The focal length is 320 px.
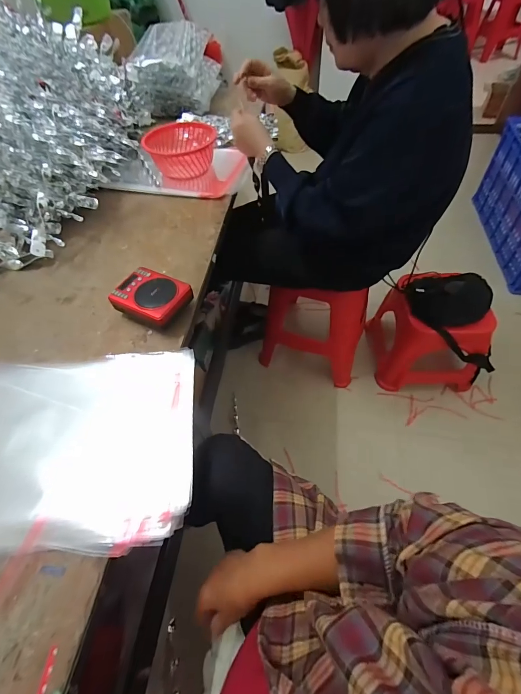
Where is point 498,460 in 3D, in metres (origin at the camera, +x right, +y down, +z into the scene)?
(0.854, 0.408, 1.161)

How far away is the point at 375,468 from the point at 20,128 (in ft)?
4.262

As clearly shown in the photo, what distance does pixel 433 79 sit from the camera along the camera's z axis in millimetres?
571

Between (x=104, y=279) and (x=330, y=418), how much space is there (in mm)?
1075

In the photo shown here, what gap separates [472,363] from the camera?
113.2cm

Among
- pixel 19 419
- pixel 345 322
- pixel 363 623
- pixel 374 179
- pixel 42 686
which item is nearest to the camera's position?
pixel 363 623

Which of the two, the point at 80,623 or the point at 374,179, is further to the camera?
the point at 374,179

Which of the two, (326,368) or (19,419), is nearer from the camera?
(19,419)

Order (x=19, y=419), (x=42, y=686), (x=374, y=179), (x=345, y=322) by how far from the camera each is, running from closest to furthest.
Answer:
(x=42, y=686) < (x=19, y=419) < (x=374, y=179) < (x=345, y=322)

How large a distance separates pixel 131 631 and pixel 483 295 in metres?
1.389

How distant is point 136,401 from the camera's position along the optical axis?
46.0 centimetres

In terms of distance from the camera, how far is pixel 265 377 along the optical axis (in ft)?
4.719

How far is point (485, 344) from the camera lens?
1069 mm

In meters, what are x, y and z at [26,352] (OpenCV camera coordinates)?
(-0.406, 0.009, 0.561)

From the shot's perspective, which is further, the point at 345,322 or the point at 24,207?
the point at 345,322

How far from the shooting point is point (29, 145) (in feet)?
2.165

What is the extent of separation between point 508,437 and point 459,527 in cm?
117.3

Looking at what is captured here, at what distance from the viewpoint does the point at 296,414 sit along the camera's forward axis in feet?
4.729

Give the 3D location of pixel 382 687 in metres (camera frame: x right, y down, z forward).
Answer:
(0.069, 0.194, 0.183)

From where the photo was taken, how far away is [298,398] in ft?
4.734

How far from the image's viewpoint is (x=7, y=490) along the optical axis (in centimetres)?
43.5

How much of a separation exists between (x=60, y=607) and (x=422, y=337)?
3.650ft

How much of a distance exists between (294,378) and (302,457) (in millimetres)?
342
